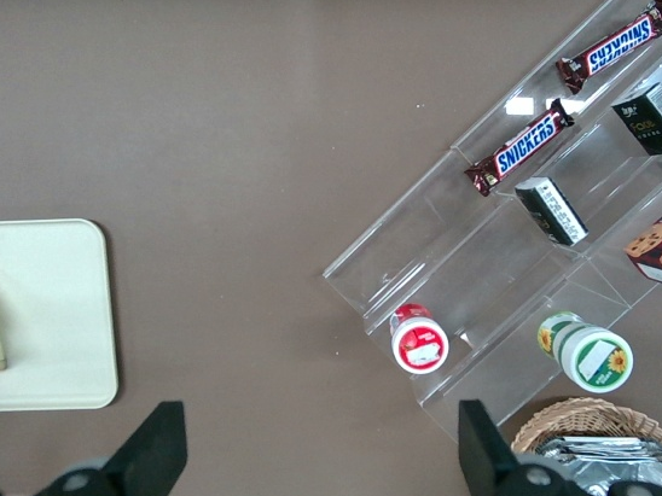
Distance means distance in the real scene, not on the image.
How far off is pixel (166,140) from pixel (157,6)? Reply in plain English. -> The 3D distance between pixel (157,6) and pixel (166,140) comes to 16.2 cm.
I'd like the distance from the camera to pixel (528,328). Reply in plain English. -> Pixel (528,328) sits 50.3 cm from the camera.
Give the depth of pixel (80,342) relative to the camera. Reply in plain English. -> Pixel (80,342) has a depth from the camera of 66.2 cm.
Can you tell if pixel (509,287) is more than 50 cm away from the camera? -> Yes.
